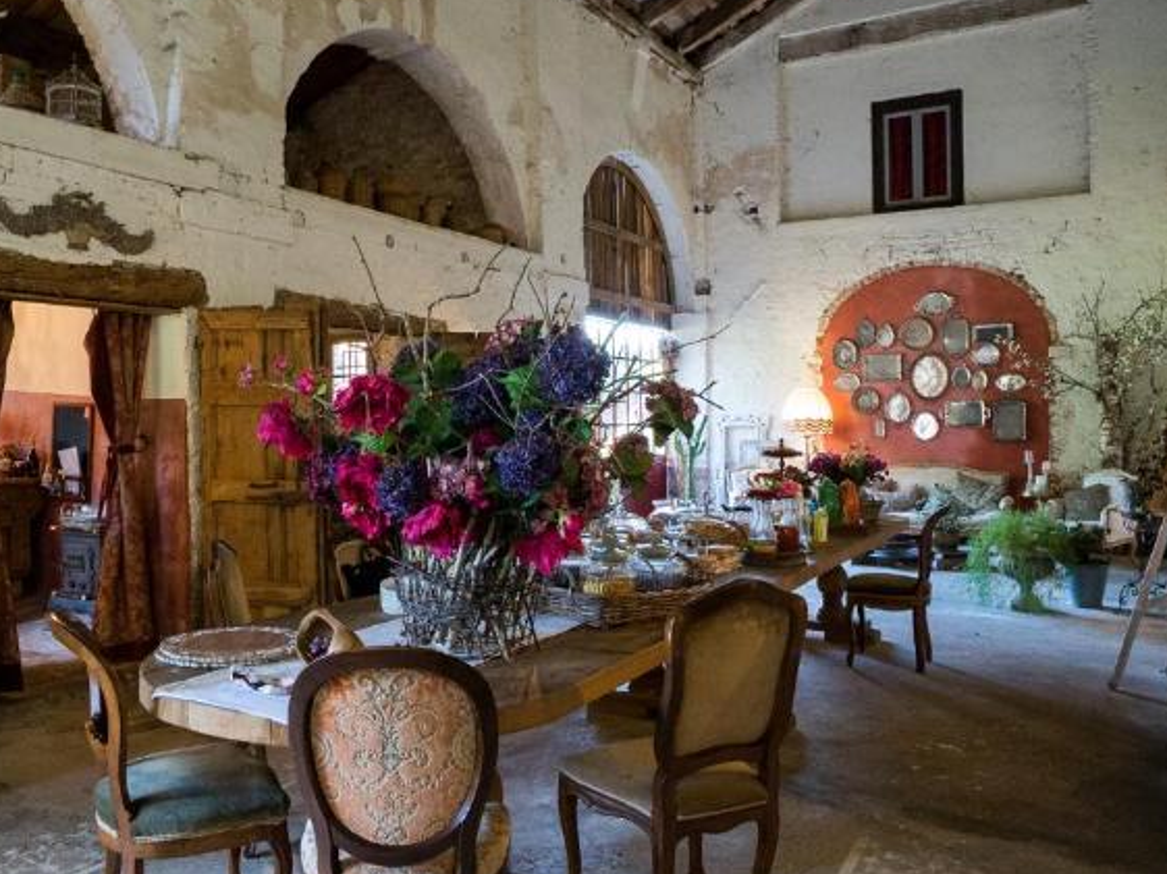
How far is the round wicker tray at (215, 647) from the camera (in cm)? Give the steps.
Edges: (152, 654), (295, 641)
Actual size ≈ 37.1 cm
Size in pixels = √((295 - 152)² + (654 - 641)²) = 144 px
Focal length ≈ 1060 px
Distance from the camera = focal length × actual size / size in pixels = 1060 × 37.1 / 144 = 273.1 cm
